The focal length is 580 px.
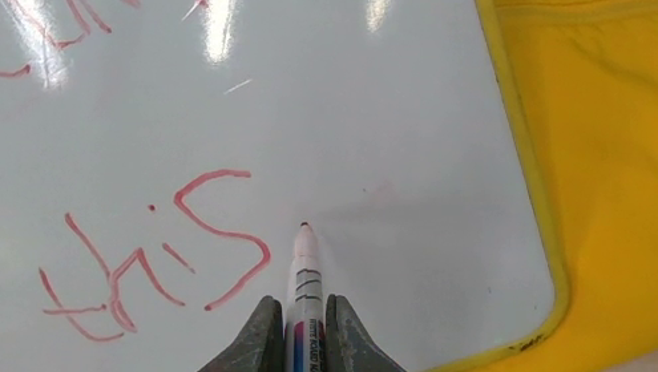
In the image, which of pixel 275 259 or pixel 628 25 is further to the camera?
pixel 628 25

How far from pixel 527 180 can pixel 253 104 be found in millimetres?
102

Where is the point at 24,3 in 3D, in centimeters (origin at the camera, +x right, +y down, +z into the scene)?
(-9.8, -5.8, 18.7)

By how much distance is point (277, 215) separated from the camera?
21.2 centimetres

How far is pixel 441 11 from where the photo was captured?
0.189 m

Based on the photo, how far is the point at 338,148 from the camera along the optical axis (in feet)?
0.670

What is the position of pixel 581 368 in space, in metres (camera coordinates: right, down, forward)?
(0.102, 0.074, 0.227)

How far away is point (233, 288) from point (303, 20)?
4.07 inches

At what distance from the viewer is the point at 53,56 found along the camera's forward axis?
0.192m

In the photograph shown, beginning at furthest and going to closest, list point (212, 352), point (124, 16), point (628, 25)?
1. point (628, 25)
2. point (212, 352)
3. point (124, 16)

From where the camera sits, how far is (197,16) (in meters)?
0.189

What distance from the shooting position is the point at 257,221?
21.3 centimetres

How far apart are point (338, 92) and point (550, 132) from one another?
10.6cm

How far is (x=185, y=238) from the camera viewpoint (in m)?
0.215

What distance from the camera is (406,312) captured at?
0.228 m

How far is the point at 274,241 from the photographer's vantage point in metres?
0.216

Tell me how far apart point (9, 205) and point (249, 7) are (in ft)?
0.375

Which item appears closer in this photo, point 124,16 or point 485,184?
point 124,16

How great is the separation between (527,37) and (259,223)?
153mm

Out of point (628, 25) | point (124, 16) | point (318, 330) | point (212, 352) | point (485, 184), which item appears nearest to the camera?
point (318, 330)

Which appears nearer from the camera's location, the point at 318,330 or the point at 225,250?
the point at 318,330

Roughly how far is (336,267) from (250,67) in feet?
0.265

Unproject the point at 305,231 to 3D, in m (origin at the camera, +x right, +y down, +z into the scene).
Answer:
(-0.008, 0.016, 0.199)
